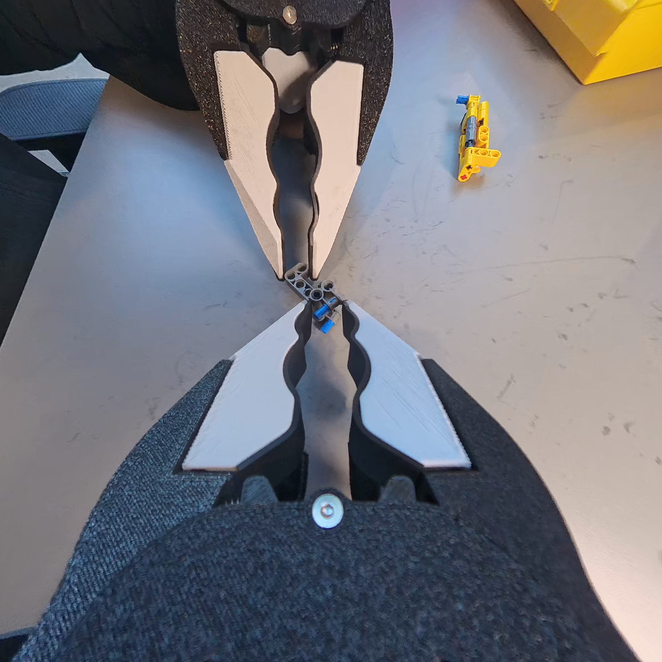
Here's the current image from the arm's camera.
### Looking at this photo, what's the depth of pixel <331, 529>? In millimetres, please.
roughly 51 millimetres

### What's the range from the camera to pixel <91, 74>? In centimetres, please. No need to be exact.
roughly 39 centimetres

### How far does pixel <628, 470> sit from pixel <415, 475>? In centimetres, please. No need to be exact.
roughly 17 centimetres

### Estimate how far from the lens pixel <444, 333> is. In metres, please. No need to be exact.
roughly 0.17 metres

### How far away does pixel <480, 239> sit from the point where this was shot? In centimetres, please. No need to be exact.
roughly 19 centimetres

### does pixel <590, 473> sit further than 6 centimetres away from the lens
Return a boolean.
true

